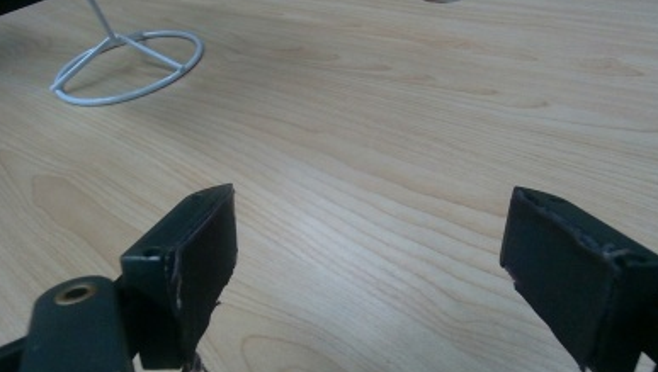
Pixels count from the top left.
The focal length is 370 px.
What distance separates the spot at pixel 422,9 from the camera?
37.4 cm
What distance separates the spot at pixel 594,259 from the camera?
6.7 cm
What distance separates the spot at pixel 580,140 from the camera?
21.4 cm
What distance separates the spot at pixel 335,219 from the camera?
19.3 cm
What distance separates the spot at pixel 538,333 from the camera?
14.1 cm
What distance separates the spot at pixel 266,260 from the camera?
18.0 cm
